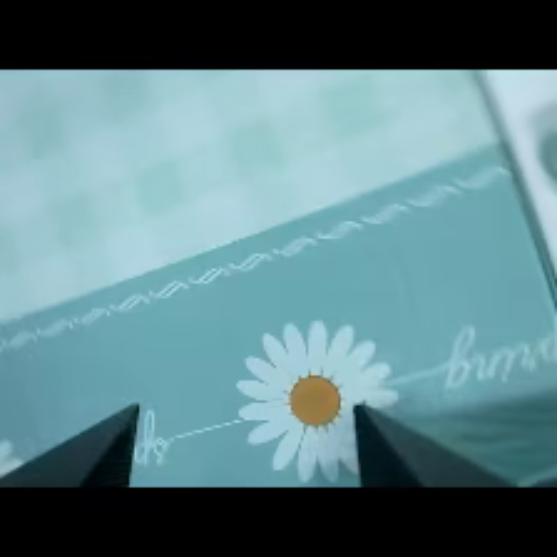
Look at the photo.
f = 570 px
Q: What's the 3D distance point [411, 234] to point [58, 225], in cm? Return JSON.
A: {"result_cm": 28.8}
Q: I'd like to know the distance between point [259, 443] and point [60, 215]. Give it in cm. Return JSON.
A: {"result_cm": 25.3}
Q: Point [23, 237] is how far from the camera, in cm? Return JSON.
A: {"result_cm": 49.0}
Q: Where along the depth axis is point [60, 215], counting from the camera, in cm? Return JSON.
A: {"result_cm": 48.2}
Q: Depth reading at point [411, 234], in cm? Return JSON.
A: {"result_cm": 42.7}
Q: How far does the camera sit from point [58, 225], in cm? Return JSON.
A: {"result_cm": 48.3}
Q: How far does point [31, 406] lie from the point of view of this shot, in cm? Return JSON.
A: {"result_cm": 49.3}
